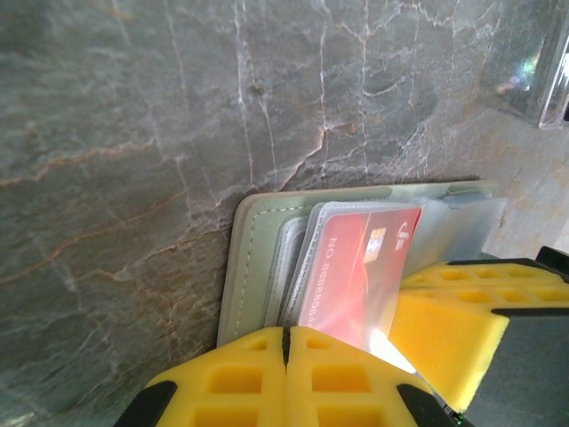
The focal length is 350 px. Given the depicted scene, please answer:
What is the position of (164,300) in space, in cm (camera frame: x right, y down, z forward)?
(-2.4, 1.7, 7.1)

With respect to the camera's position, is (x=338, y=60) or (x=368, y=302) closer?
(x=338, y=60)

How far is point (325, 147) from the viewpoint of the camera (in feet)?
0.282

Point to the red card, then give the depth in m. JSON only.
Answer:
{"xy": [356, 268], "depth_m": 0.103}

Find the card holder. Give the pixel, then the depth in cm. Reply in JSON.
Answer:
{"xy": [259, 258], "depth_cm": 8.2}

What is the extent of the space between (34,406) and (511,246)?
0.334 metres

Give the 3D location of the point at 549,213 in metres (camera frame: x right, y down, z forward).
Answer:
(0.283, 0.000, 0.363)

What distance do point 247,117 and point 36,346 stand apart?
5.4cm

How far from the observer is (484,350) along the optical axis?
0.337 ft

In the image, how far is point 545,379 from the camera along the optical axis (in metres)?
0.104

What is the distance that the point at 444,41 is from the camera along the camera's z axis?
0.339 feet

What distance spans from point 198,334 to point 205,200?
0.110 ft

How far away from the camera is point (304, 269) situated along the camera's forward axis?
90 millimetres

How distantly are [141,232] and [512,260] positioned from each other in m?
0.150

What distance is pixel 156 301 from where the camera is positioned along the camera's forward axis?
0.070 metres

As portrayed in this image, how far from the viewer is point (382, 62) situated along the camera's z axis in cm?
8.8

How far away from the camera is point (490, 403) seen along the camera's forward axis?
108 millimetres

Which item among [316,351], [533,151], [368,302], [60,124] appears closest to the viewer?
[60,124]

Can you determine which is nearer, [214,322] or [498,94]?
[214,322]
